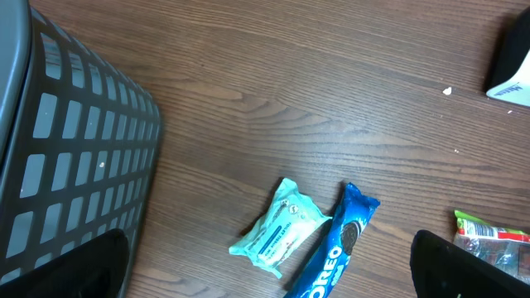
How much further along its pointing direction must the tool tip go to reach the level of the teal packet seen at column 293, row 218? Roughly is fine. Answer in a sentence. Counting only the direction the gripper points, the teal packet seen at column 293, row 218 is ahead of the jaw tips by 0.21 metres.
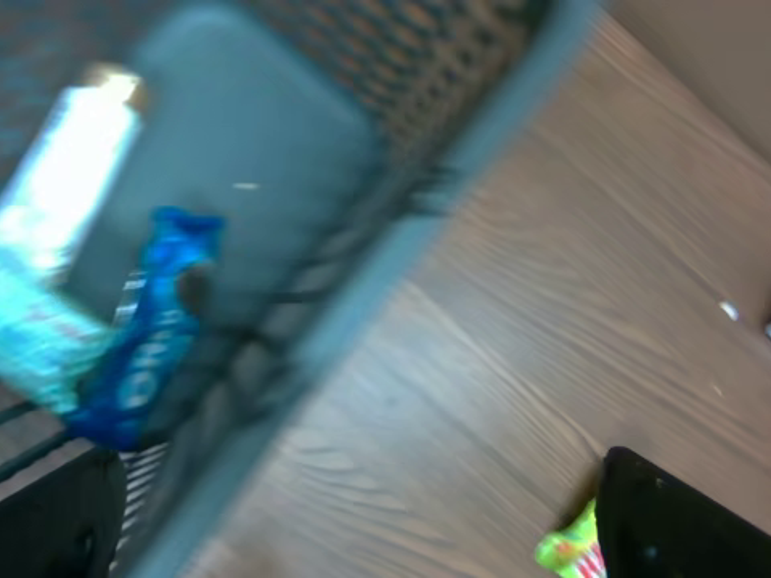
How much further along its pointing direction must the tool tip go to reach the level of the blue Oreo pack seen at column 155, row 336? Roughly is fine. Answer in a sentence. Counting only the direction the gripper points, the blue Oreo pack seen at column 155, row 336 is ahead of the jaw tips by 0.27 metres.
